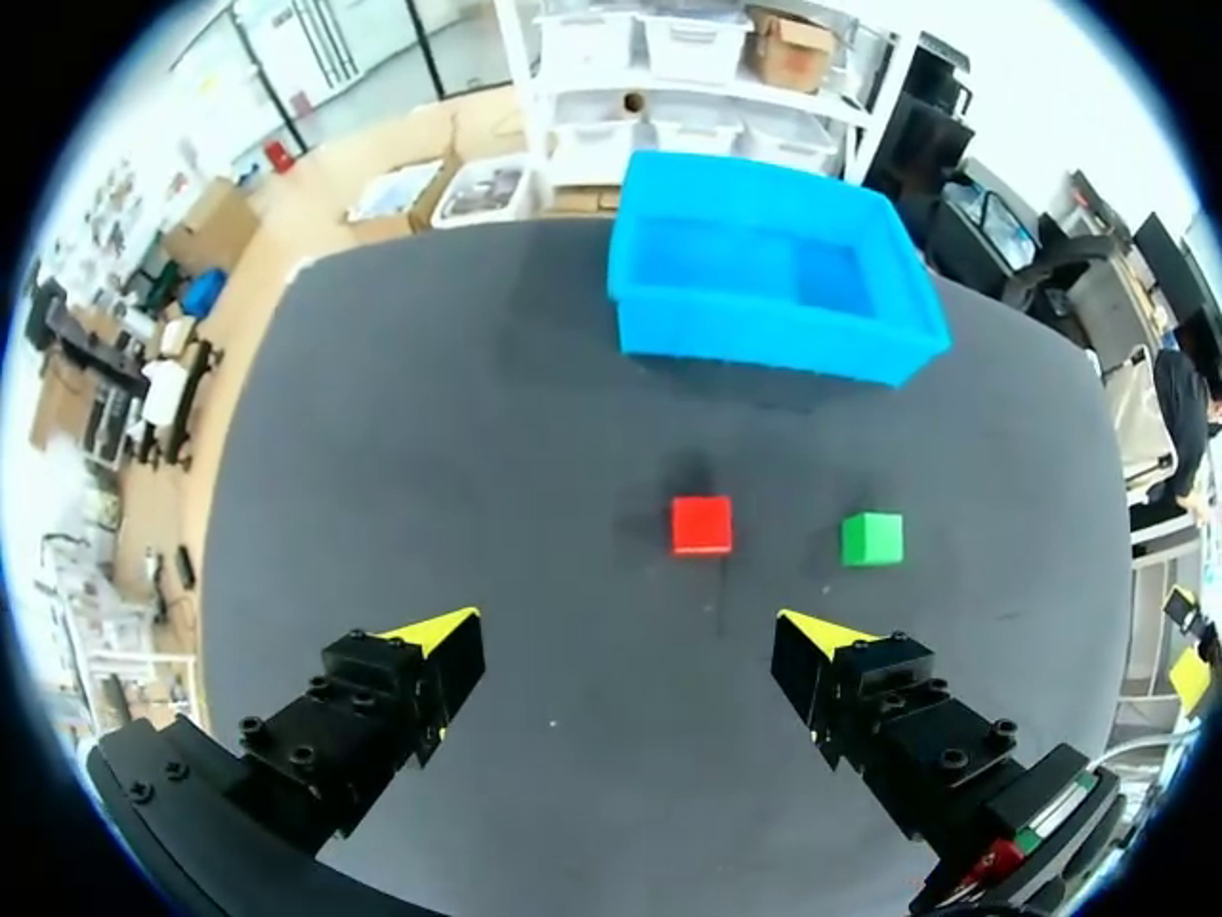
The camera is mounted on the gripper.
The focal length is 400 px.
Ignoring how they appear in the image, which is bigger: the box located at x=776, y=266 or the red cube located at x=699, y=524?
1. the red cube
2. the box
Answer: 2
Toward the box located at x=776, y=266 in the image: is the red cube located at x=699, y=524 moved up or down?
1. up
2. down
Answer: 1
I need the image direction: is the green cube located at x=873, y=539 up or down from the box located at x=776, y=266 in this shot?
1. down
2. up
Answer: 1
